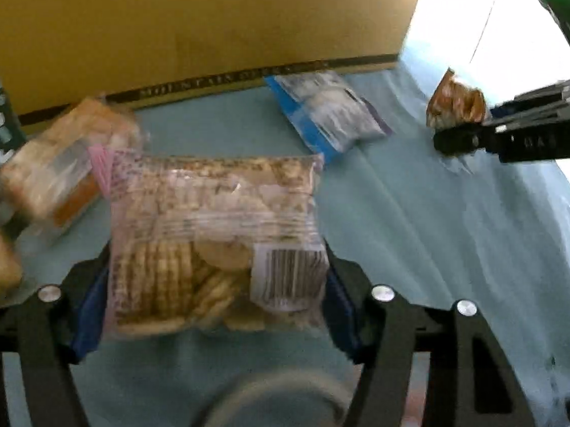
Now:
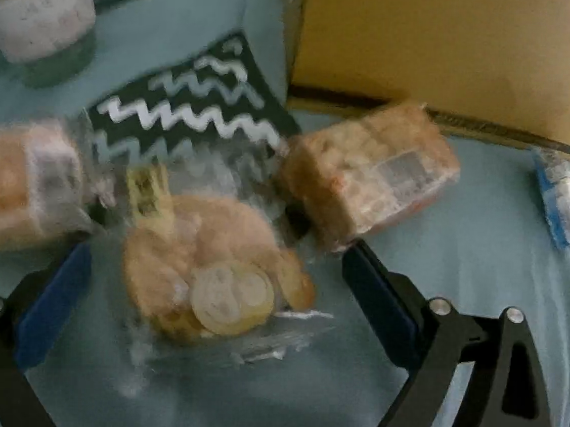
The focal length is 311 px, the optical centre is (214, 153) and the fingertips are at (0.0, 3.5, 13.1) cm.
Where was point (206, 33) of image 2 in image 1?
out of view
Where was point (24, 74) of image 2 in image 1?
out of view
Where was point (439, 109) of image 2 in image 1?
[135, 90]
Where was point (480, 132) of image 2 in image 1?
[202, 88]
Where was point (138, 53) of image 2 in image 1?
out of view
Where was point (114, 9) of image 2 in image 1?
out of view
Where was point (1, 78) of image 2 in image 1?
out of view
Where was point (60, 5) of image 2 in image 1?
out of view
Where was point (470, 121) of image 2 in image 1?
[177, 83]
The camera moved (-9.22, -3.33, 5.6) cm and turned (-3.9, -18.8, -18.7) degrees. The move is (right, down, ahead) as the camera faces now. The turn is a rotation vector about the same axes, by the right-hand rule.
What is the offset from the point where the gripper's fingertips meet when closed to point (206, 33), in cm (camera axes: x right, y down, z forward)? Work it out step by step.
In image 1: out of view, so can't triangulate
Depth ≈ 21.1 cm
Right of the camera ≈ -0.6 cm
Down from the camera ≈ -8.6 cm
Offset = (right, down, depth) - fingertips = (-0.6, -8.6, 21.1) - (0.0, 3.5, 13.1) = (-0.6, -12.1, 8.0) cm
Would closing now pinch that exact spot? no
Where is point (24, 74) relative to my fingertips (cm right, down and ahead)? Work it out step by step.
In image 1: out of view, so can't triangulate
Depth ≈ 17.7 cm
Right of the camera ≈ -12.8 cm
Down from the camera ≈ -5.4 cm
Offset = (right, down, depth) - fingertips = (-12.8, -5.4, 17.7) - (0.0, 3.5, 13.1) = (-12.8, -8.9, 4.6) cm
Would closing now pinch that exact spot? no
